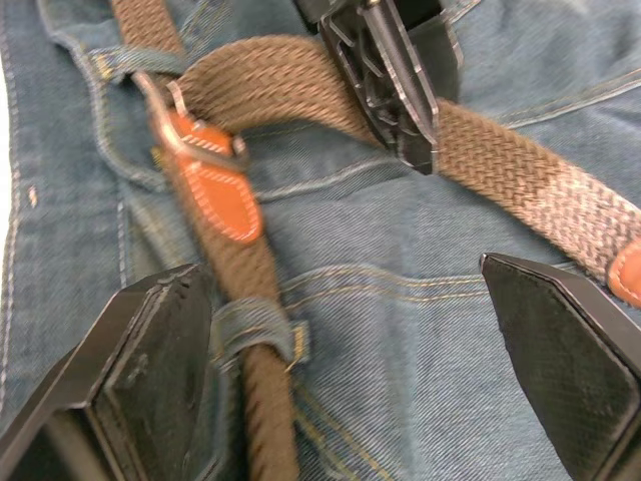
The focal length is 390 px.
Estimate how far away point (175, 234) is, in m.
0.12
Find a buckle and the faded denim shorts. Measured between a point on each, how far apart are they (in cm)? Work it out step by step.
Buckle: pixel (364, 32), depth ≈ 11.5 cm
Faded denim shorts: pixel (408, 393), depth ≈ 12.0 cm
Gap across the image ≈ 10.9 cm
Depth gap = 12.0 − 11.5 = 0.5 cm
Distance = √(gap across the image² + depth gap²) = √(10.9² + 0.5²) = 10.9 cm
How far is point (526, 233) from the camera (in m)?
0.15
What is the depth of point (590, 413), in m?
0.06
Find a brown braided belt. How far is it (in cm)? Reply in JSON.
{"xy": [276, 79], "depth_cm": 12.6}
